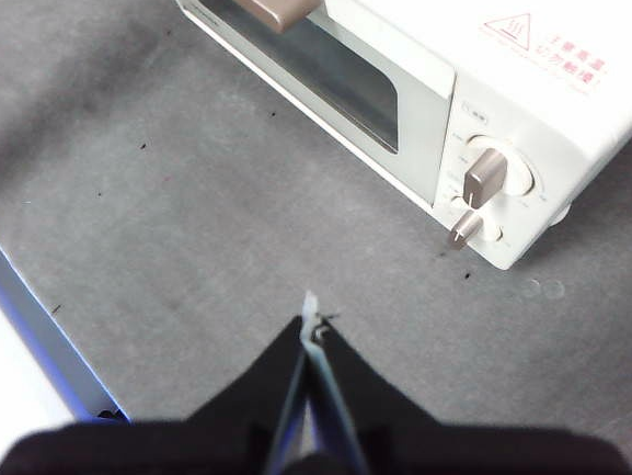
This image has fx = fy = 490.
I'd like the distance from the camera to the point at (629, 278). Use m. A rough figure will do. Answer: 0.35 metres.
Which object lies further away from the lens, the point at (448, 285) or the point at (340, 384)? Answer: The point at (448, 285).
Compare the point at (546, 129) with the point at (245, 210): which one is closer to the camera? Answer: The point at (546, 129).
